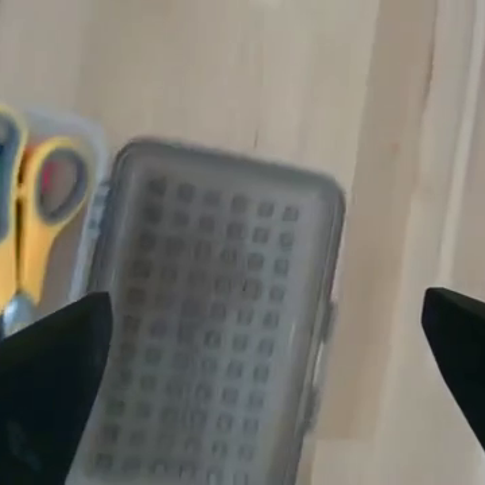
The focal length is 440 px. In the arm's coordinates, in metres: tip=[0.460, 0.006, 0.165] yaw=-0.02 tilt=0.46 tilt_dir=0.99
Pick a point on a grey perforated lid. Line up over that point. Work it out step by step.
Grey perforated lid: pixel (206, 317)
Spot straight below the gripper: (177, 277)
Offset right in the picture ≈ 0.017 m
Offset up in the picture ≈ -0.025 m
Picture right, in the arm's axes = (cos(yaw), sin(yaw)) = (cos(-0.02), sin(-0.02)) = (1.000, -0.020)
Picture up, in the arm's axes = (-sin(yaw), cos(yaw)) = (0.020, 1.000)
Move = offset right × picture right + offset up × picture up = 0.017 × (1.000, -0.020) + (-0.025) × (0.020, 1.000) = (0.017, -0.025) m
New position = tip + move = (0.460, 0.006) + (0.017, -0.025) = (0.477, -0.019) m
Distance to move = √(0.017² + (-0.025)²) = 0.030 m
Already lined up (within 0.02 m)? 0.030 ≥ 0.02, so no
